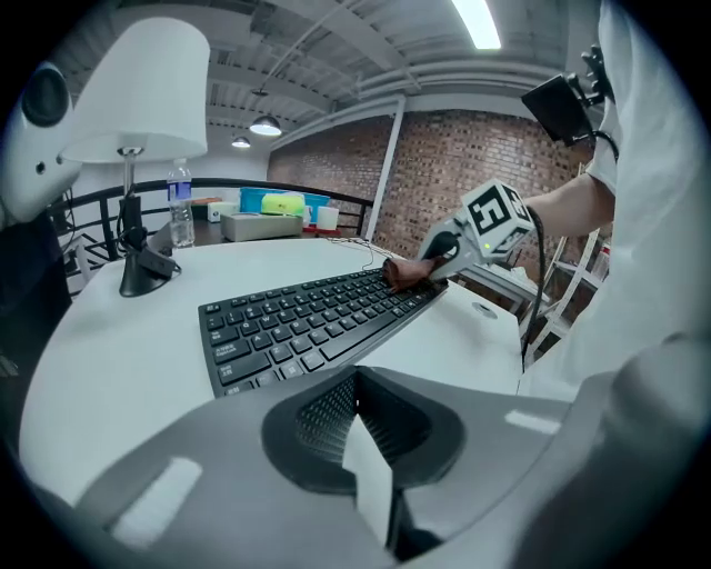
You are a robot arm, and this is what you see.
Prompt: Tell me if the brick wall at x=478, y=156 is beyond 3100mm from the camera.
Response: no

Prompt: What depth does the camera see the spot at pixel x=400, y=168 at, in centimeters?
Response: 190.6cm, roughly.

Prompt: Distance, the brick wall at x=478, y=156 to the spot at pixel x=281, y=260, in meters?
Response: Best guess: 2.174m.

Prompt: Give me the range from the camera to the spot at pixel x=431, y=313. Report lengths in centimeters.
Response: 26.5cm or so.

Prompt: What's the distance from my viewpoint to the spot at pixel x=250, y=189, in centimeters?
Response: It's 58.1cm away.

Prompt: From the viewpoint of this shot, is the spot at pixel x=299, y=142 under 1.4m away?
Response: no

